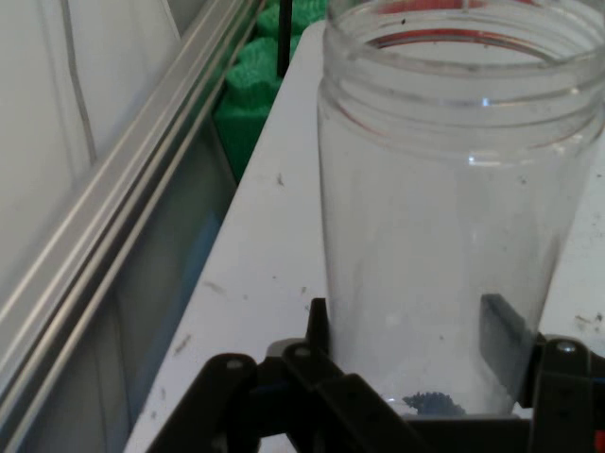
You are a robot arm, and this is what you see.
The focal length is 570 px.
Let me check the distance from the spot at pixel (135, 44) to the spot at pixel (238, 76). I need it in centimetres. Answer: 14.0 cm
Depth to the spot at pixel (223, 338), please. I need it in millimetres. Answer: 433 mm
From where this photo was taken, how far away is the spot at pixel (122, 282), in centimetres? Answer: 72.7 cm
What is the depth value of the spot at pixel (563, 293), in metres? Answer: 0.405 m
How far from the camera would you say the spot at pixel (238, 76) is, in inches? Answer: 31.6 in
